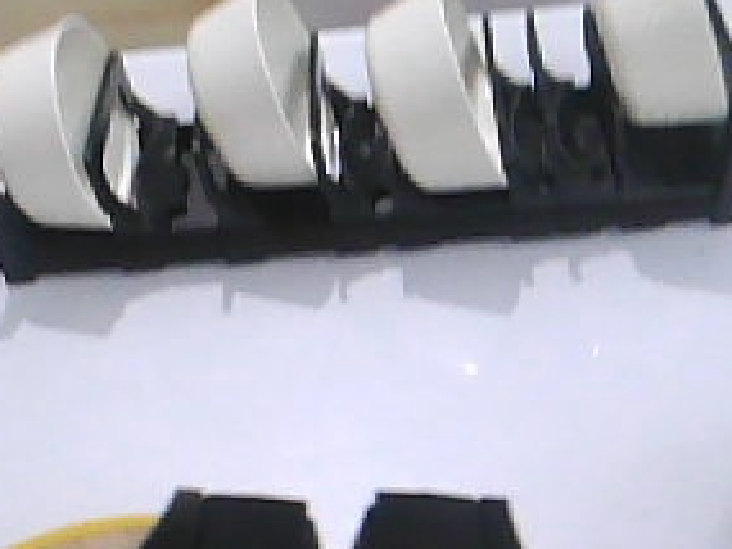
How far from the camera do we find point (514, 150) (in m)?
0.694

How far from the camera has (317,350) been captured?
0.637 metres

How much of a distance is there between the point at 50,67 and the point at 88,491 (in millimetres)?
219

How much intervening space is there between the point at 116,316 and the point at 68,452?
0.303ft

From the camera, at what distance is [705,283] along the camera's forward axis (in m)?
0.645

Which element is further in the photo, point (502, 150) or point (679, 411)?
point (502, 150)

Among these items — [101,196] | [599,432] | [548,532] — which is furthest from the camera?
[101,196]

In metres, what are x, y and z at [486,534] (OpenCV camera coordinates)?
(0.010, 0.022, 0.108)

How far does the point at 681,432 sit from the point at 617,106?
7.69 inches

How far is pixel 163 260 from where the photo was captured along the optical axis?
68.8cm

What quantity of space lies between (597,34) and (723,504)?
0.857 ft

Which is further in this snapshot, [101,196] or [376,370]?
[101,196]

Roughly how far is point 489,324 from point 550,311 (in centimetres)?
3.2

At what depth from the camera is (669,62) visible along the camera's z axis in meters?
0.623

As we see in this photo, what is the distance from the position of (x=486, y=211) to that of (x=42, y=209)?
23.6 cm

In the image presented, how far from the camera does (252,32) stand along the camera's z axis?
64.2 centimetres

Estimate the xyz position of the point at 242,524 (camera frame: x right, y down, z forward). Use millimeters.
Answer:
(-11, 22, 108)

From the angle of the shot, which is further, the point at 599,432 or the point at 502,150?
the point at 502,150

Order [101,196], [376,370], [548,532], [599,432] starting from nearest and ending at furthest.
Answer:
[548,532] < [599,432] < [376,370] < [101,196]

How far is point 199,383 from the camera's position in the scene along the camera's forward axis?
24.75 inches

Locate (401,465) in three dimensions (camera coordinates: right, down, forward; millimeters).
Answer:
(17, 88, 579)

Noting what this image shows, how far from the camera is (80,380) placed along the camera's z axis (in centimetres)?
63.6

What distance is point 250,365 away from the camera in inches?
24.96
